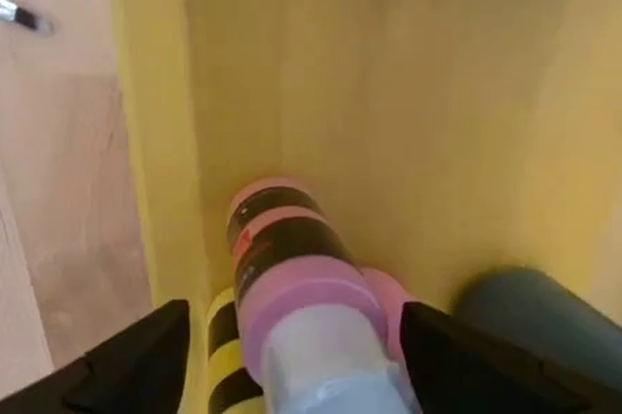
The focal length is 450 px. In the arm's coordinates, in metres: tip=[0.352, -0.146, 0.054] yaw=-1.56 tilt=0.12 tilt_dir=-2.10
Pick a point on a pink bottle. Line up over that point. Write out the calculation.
Pink bottle: pixel (308, 345)
Going straight down, the gripper lands at: (301, 320)
Gap right in the picture ~ -0.004 m
Gap up in the picture ~ 0.011 m, ignoring height (the point only appears below the landing spot because of the viewpoint)
Picture right, in the arm's axes = (cos(yaw), sin(yaw)) = (cos(-1.56), sin(-1.56)) = (0.011, -1.000)
Picture up, in the arm's axes = (-sin(yaw), cos(yaw)) = (1.000, 0.011)
Move = gap right * picture right + gap up * picture up = -0.004 * (0.011, -1.000) + 0.011 * (1.000, 0.011) = (0.011, 0.004) m
Goal = tip + move = (0.352, -0.146) + (0.011, 0.004) = (0.363, -0.142) m
Length of the move = sqrt(0.011**2 + 0.004**2) = 0.012 m
Lined up before the move (within 0.02 m)? 0.012 < 0.02, so yes
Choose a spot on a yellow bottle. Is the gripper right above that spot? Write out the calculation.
Yellow bottle: pixel (229, 372)
Going straight down, the gripper lands at: (301, 320)
Gap right in the picture ~ -0.018 m
Gap up in the picture ~ -0.025 m
Picture right, in the arm's axes = (cos(yaw), sin(yaw)) = (cos(-1.56), sin(-1.56)) = (0.011, -1.000)
Picture up, in the arm's axes = (-sin(yaw), cos(yaw)) = (1.000, 0.011)
Move = gap right * picture right + gap up * picture up = -0.018 * (0.011, -1.000) + (-0.025) * (1.000, 0.011) = (-0.025, 0.018) m
Goal = tip + move = (0.352, -0.146) + (-0.025, 0.018) = (0.327, -0.128) m
Length of the move = sqrt((-0.025)**2 + 0.018**2) = 0.031 m
Lined up (within 0.02 m)? 0.031 >= 0.02, so no
